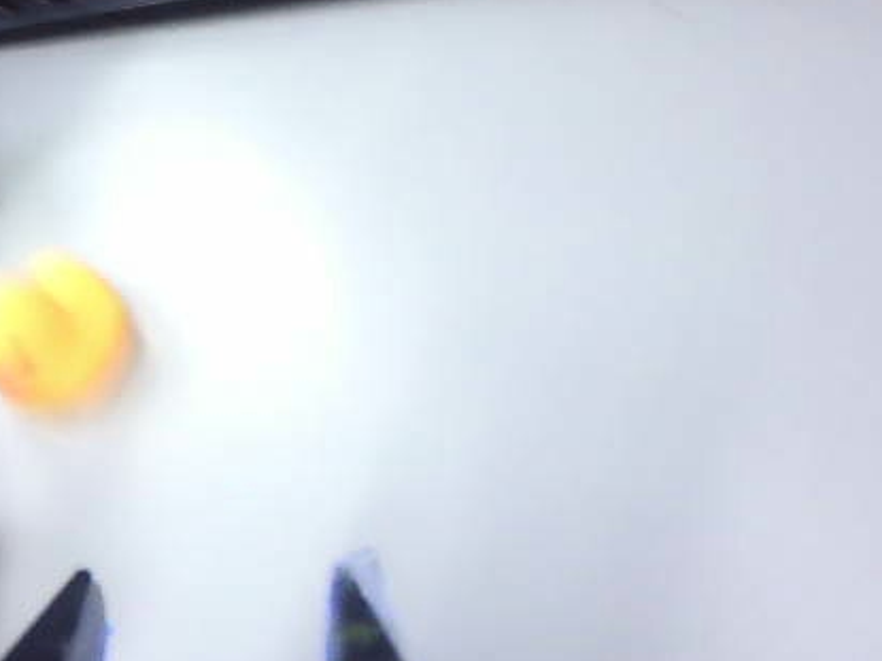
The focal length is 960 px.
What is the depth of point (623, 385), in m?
0.242
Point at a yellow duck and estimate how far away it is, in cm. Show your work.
Location: (47, 332)
Endpoints: (6, 272), (103, 401)
Span in pixels = √((103 − 6)² + (401 − 272)²) = 161 px
True span ≈ 4.9 cm
Distance = focal length × true span ÷ span in pixels = 960 × 4.9 ÷ 161 = 29.2 cm
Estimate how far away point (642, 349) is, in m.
0.247
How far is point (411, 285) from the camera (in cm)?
28.5
